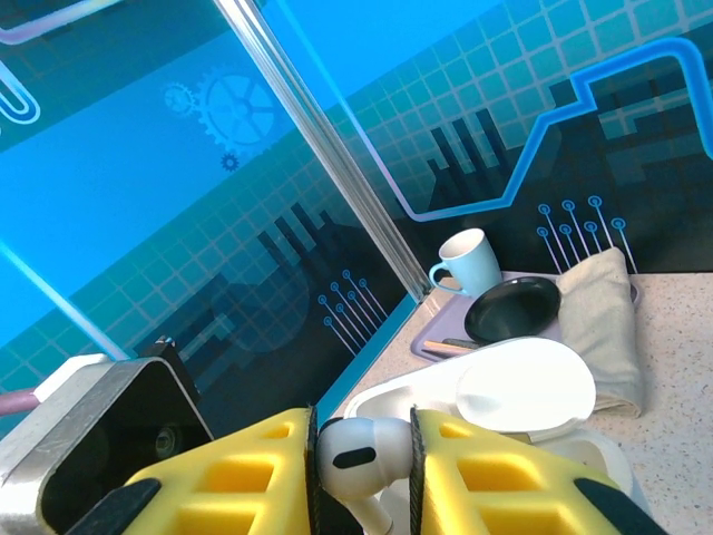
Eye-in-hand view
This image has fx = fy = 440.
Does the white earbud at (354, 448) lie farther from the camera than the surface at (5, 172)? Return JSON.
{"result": false}
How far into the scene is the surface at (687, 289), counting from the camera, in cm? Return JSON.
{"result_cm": 54.0}
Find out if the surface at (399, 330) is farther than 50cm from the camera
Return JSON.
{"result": true}
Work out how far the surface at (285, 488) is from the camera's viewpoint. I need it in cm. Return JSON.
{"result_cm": 6.1}
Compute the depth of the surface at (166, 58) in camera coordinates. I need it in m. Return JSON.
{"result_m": 0.688}
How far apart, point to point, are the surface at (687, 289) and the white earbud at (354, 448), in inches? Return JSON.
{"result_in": 24.4}
